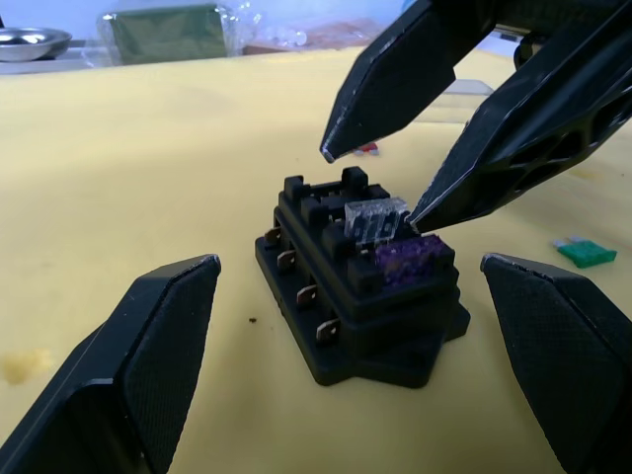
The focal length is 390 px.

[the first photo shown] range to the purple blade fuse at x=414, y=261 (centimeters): 10.6
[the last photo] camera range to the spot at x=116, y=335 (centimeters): 6.3
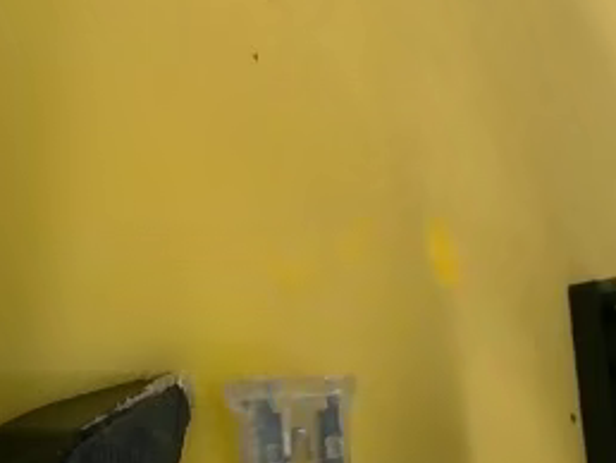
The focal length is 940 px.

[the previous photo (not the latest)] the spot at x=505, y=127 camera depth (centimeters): 8.0
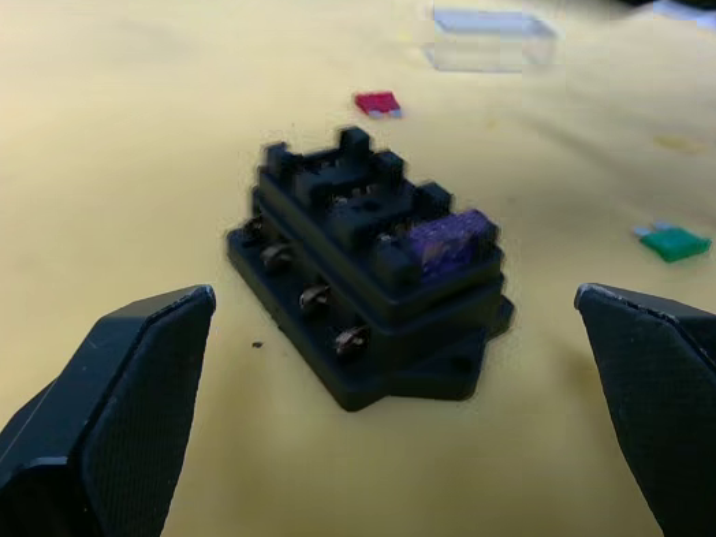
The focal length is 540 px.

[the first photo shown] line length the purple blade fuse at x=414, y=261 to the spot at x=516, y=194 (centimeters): 3.1
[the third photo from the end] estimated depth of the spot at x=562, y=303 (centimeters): 7.1
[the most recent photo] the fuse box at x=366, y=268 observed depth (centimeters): 11.8
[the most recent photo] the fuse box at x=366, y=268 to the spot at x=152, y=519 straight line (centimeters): 6.5
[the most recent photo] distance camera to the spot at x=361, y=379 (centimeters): 12.0
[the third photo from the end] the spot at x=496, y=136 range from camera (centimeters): 8.0
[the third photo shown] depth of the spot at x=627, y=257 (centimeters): 17.0
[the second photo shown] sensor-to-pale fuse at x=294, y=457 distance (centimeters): 10.7
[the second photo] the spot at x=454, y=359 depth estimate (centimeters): 15.8
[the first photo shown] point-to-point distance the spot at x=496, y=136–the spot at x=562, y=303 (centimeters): 3.6
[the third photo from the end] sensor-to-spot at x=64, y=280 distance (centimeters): 14.4
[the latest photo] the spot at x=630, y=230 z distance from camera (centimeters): 18.2
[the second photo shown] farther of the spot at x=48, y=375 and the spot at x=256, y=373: spot at x=256, y=373
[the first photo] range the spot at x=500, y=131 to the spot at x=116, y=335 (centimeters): 8.3
